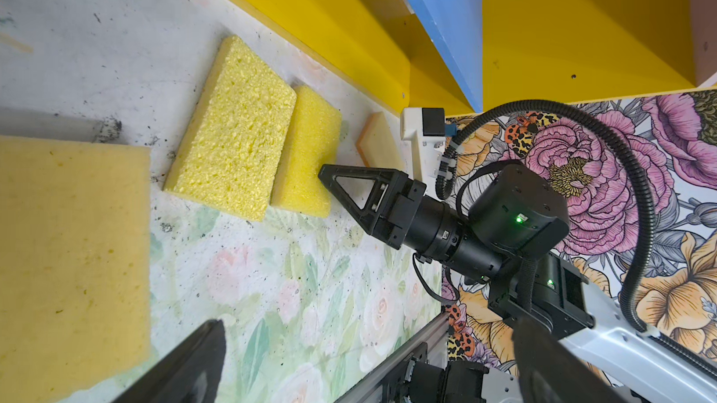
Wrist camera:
Q1. Along the approach vector, what's the offset from the TCP to the yellow sponge at (224, 166)?
A1. In the gripper's forward direction, the gap from the tips to the yellow sponge at (224, 166) measures 137 mm.

Q2. which way to nudge the arm for the yellow sponge at (224, 166), left or right
A2. Compared with the jaws, the yellow sponge at (224, 166) is off to the left.

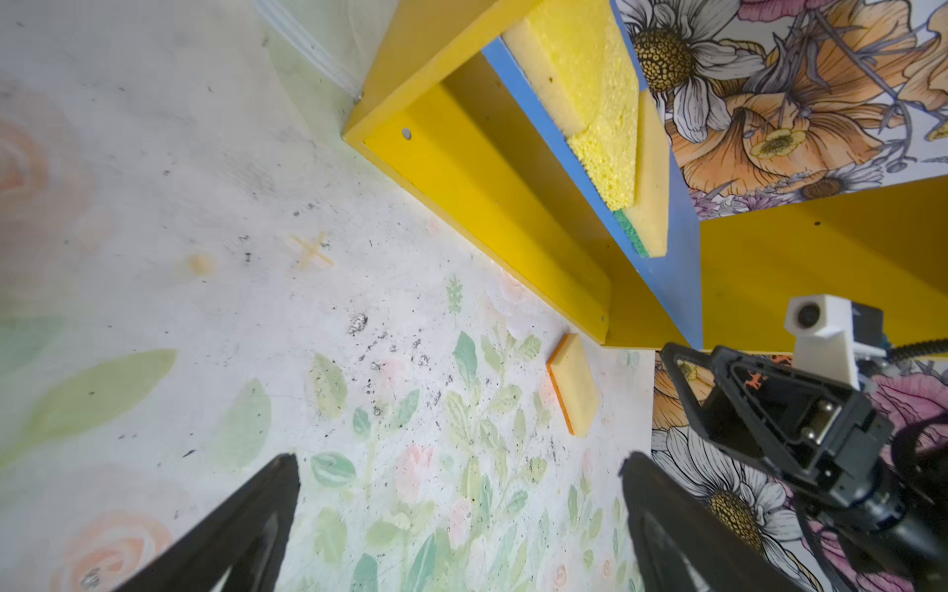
Q3. Along the approach vector, what's the offset from the TCP to the yellow sponge at (564, 44)?
A3. In the gripper's forward direction, the gap from the tips to the yellow sponge at (564, 44) measures 140 mm.

Q4. which way to nudge the arm for the yellow sponge at (564, 44), left or right
A4. Compared with the jaws, the yellow sponge at (564, 44) is off to the right.

